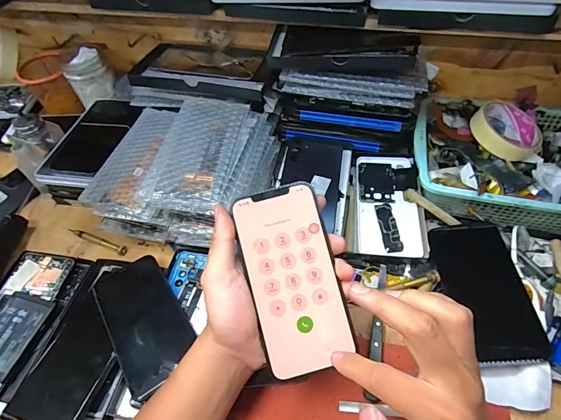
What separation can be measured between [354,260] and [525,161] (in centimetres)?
26.4

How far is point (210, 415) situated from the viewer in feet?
0.902

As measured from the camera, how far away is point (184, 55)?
0.514m

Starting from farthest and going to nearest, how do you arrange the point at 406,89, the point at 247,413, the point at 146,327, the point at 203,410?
the point at 406,89 → the point at 146,327 → the point at 247,413 → the point at 203,410

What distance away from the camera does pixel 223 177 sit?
382 mm

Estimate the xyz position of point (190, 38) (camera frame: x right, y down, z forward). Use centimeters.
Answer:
(-13.9, -26.5, 53.0)

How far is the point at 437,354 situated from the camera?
0.218 metres

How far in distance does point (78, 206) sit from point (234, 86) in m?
0.292

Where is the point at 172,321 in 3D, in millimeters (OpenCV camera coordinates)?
(-118, 122, 373)

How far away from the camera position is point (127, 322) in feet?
1.214

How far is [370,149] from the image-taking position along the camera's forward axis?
49.9 cm

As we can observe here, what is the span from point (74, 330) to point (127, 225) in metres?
0.136

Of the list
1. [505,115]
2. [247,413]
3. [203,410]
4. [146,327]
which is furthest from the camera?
[505,115]

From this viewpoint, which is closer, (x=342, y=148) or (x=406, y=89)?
(x=406, y=89)

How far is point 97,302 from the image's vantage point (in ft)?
1.281

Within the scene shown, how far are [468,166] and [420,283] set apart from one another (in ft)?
0.527

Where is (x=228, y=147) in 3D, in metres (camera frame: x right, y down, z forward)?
(-0.062, -0.074, 0.408)

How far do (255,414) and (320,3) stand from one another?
1.464 feet

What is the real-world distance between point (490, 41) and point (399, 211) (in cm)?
24.6

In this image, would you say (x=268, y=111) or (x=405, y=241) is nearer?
(x=405, y=241)

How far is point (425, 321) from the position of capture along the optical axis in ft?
0.719

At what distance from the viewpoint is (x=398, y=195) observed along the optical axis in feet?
1.523

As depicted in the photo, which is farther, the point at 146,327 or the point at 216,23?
the point at 216,23
